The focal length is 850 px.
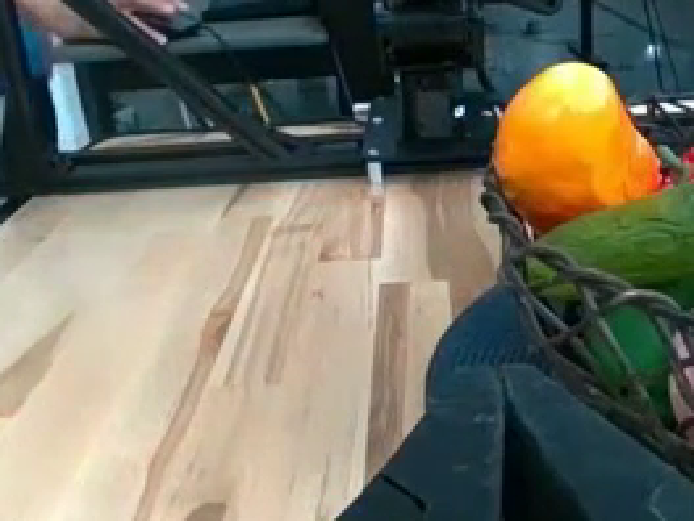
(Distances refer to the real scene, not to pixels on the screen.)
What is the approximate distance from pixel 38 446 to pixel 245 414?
9.9 cm

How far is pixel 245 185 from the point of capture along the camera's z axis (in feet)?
2.484

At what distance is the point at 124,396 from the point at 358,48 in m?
0.728

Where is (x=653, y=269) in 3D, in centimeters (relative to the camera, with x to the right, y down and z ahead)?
(11.6, 0.3, 31.3)

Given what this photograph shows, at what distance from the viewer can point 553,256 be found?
307 mm

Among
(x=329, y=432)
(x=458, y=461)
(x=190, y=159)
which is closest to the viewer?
(x=458, y=461)

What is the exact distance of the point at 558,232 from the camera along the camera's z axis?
1.134 feet

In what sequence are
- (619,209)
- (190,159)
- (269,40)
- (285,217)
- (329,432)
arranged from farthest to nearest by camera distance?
1. (269,40)
2. (190,159)
3. (285,217)
4. (329,432)
5. (619,209)

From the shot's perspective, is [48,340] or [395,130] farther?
[395,130]

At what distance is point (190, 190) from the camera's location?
76.5 cm

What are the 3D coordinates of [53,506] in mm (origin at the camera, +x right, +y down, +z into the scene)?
(-125, 106, 380)

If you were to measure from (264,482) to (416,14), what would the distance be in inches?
17.14

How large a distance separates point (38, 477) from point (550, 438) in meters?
0.367

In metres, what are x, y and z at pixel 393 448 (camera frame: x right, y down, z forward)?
(0.022, 0.086, 0.391)

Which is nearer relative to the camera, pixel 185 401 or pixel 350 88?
pixel 185 401

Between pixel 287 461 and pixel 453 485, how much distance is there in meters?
0.329

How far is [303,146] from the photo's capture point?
0.771 metres

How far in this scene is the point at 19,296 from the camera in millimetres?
591

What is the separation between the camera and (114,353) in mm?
503

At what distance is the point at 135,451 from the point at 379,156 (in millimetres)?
386

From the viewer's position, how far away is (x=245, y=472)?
1.274 ft

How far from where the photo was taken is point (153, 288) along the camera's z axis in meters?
0.583

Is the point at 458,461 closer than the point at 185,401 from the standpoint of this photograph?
Yes
